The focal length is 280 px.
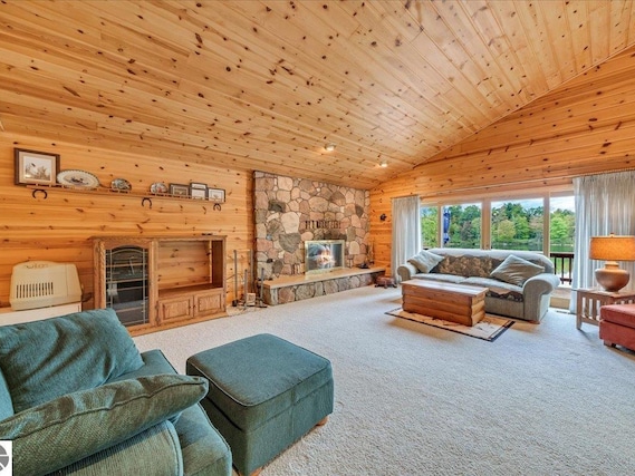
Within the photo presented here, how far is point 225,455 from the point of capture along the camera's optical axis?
1051 mm

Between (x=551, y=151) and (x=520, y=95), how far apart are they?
1005mm

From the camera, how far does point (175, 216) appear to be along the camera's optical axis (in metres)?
4.22

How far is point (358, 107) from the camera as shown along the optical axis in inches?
143

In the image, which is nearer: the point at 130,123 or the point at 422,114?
the point at 130,123

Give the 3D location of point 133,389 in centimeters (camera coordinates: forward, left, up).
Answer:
(89, 56, -47)

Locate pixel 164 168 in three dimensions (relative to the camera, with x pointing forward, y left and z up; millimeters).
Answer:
(4069, 2153, 982)

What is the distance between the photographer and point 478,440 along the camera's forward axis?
1.61m

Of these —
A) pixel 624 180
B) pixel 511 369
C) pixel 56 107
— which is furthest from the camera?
pixel 624 180

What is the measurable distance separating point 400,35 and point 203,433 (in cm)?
334

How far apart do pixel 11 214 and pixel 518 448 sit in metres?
4.95

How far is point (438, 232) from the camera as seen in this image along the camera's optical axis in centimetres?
581

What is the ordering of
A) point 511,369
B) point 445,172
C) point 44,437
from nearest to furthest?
point 44,437, point 511,369, point 445,172

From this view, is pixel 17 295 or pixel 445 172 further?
pixel 445 172

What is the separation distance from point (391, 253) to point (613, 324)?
392 centimetres

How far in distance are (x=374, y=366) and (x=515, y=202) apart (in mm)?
4128

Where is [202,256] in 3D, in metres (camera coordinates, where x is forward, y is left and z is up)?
(4.50, 1.80, -0.30)

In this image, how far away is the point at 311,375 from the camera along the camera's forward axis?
1629 millimetres

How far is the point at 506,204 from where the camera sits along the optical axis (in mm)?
4862

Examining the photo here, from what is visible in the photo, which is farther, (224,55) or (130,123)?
(130,123)

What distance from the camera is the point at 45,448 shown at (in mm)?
700

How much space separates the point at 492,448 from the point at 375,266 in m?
5.07

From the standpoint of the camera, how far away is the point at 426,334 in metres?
3.22
